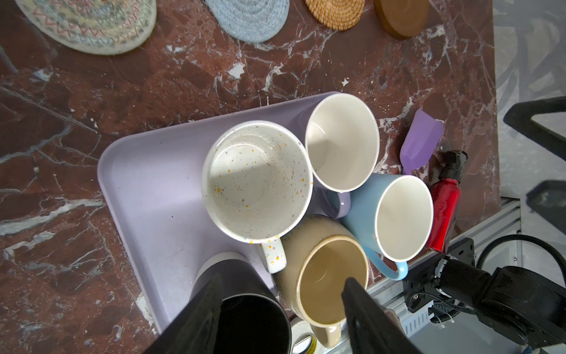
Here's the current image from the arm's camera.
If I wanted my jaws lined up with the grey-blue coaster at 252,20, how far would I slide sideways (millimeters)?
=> left 31 mm
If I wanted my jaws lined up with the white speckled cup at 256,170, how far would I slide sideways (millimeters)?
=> left 29 mm
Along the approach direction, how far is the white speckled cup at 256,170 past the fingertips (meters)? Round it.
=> 0.16 m
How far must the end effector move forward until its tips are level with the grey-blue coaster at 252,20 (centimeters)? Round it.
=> 22 cm
